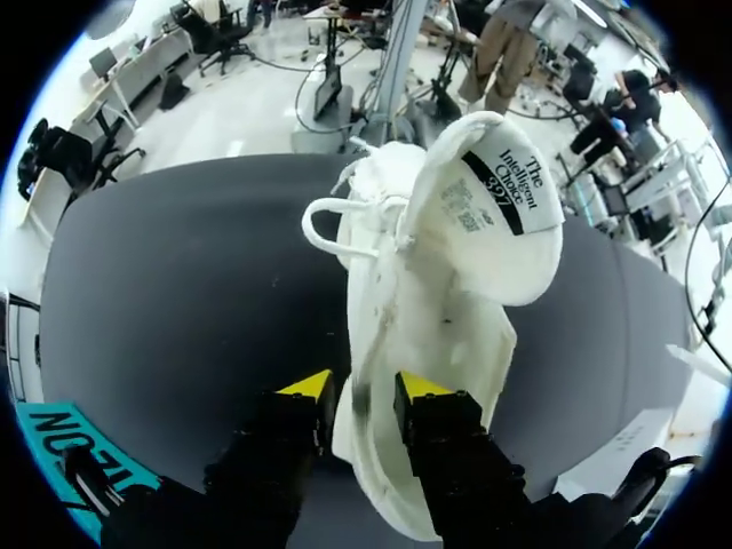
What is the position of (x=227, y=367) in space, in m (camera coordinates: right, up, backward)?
(-0.120, -0.075, -0.173)

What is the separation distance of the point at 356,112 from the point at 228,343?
1.123 meters

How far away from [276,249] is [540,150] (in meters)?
2.351

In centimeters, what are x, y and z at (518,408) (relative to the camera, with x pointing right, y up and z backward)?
(15.5, -13.1, -18.6)

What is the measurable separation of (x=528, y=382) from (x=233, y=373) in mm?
284

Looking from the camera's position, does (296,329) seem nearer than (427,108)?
Yes

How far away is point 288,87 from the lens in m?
1.395

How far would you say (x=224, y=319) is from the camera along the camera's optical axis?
184 millimetres

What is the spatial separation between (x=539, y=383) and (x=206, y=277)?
0.355m

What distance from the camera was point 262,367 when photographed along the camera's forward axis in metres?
0.177

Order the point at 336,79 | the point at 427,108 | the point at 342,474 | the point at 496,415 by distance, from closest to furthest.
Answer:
1. the point at 342,474
2. the point at 496,415
3. the point at 336,79
4. the point at 427,108

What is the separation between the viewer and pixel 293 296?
19.6 centimetres

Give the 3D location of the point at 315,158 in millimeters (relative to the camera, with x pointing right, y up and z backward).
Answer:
(-57, 136, -239)

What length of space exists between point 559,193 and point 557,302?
6.003ft

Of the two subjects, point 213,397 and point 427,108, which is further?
point 427,108

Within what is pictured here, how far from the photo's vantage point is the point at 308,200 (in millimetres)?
223

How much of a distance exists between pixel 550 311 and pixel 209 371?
35.6 centimetres

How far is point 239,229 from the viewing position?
0.208 meters

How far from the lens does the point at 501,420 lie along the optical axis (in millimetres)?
181

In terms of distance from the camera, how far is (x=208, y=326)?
180 mm

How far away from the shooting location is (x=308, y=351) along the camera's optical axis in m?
0.185

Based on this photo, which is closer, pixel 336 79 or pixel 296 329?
pixel 296 329

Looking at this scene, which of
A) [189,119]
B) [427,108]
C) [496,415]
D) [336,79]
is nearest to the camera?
[496,415]
